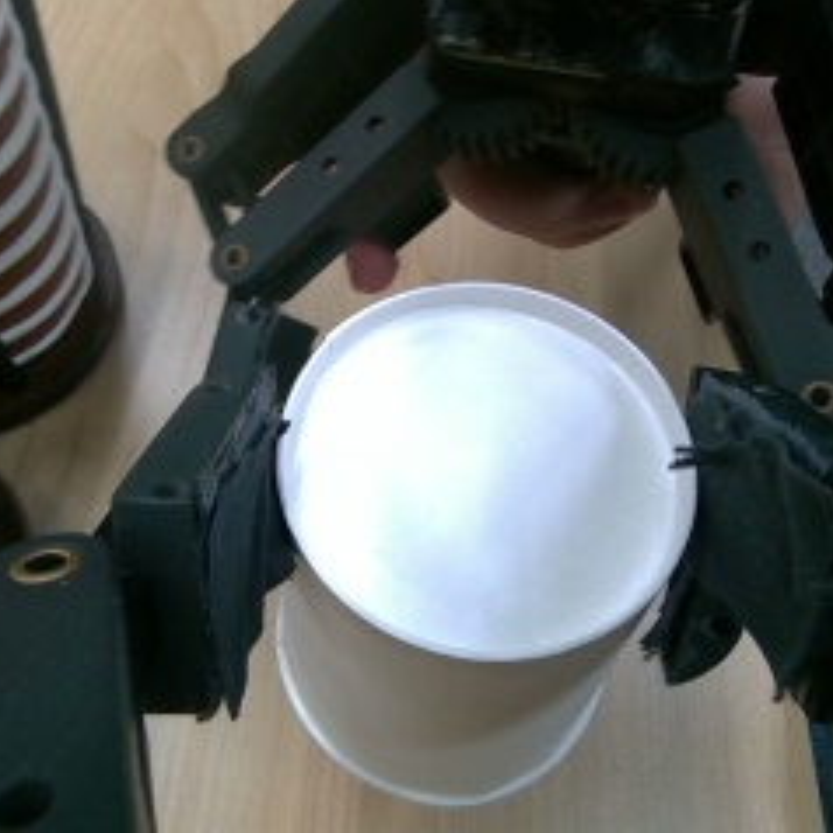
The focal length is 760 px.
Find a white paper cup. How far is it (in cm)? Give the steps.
Location: (491, 502)
Opposite edges: (299, 544), (684, 544)
Size in pixels = 684 - 299 = 385 px
Real size ~ 4.3 cm
Depth = focal length * real size / size in pixels = 760 * 4.3 / 385 = 8.5 cm
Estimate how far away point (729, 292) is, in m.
0.118
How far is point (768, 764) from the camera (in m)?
0.226
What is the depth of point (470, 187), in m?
0.152
